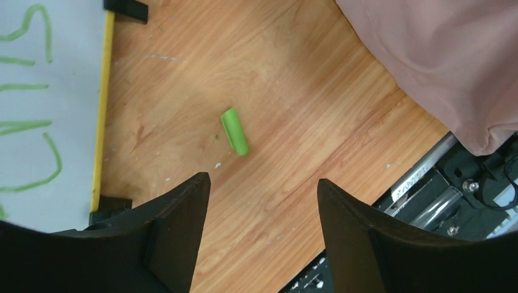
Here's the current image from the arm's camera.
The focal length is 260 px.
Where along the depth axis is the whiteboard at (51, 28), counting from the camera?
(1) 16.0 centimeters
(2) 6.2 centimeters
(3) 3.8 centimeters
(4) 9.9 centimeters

1

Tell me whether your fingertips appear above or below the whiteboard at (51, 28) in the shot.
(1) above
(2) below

2

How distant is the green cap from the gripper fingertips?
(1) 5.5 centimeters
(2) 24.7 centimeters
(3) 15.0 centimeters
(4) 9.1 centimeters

4

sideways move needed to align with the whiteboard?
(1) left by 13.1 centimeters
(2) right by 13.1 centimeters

1

